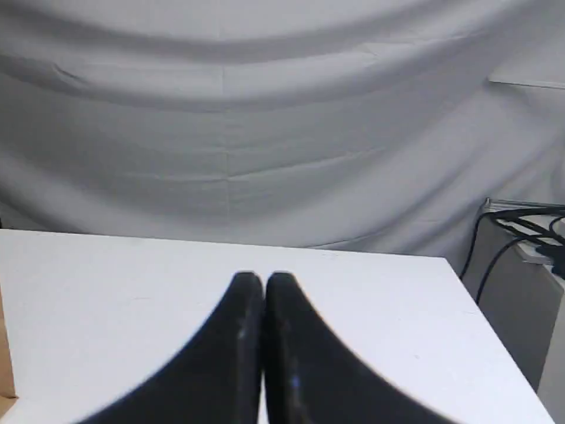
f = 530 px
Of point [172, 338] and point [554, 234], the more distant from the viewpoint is point [554, 234].
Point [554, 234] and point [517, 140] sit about 9.1 inches from each other.
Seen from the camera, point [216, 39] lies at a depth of 43.8 inches.
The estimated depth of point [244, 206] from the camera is 52.0 inches.
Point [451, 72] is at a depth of 45.5 inches.
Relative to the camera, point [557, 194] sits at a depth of 50.9 inches.
